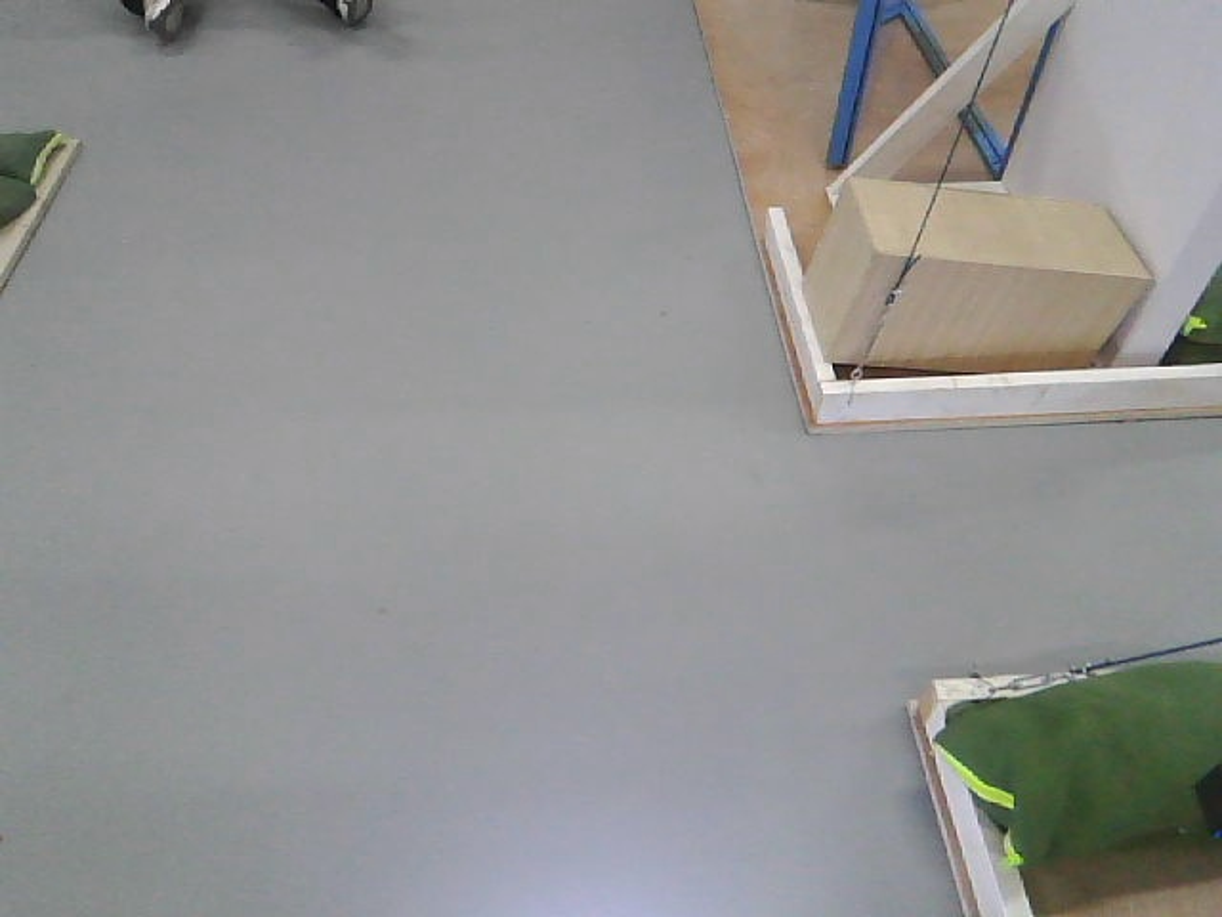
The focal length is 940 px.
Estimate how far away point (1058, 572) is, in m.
1.512
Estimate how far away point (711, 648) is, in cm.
142.3
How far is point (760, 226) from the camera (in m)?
2.034
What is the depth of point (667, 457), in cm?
167.0
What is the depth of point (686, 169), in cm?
222.3
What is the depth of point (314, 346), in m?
1.861
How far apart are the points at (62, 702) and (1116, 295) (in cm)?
178.3
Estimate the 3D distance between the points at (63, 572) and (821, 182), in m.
1.703
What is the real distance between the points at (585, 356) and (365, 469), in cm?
47.6
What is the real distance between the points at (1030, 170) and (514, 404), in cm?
119.1
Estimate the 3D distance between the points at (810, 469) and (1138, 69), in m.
0.850
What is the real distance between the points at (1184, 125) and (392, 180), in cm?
159.5
